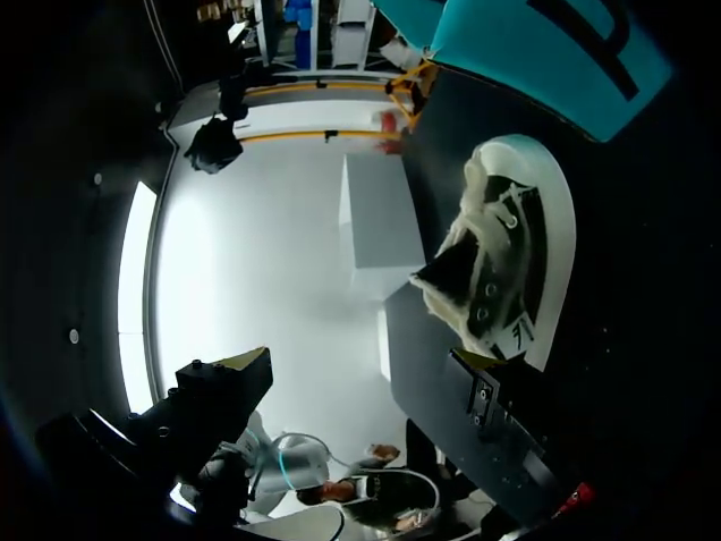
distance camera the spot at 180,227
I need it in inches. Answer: 65.6 in
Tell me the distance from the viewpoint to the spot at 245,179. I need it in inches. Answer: 72.2 in
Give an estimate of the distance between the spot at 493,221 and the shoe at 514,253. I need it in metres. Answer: 0.028 m
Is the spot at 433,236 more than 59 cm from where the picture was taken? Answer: no
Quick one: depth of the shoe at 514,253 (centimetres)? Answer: 15.0 cm
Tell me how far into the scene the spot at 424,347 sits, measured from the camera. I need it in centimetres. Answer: 48.4 cm
